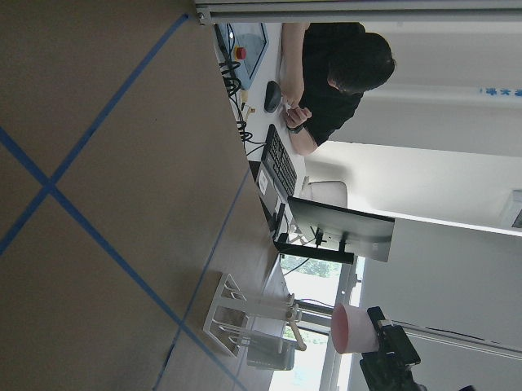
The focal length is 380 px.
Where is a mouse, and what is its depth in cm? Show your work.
Location: (272, 97)
Edges: (271, 113), (275, 81)
Size in pixels = √((275 − 271)² + (113 − 81)²) = 32 px
Real size ≈ 10.4 cm
Depth = focal length × real size ÷ size in pixels = 380 × 10.4 ÷ 32 = 123.5 cm
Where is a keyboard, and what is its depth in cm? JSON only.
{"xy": [276, 160], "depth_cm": 138.8}
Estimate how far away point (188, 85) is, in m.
0.61
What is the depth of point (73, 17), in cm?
39.4
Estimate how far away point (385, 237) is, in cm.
118.8
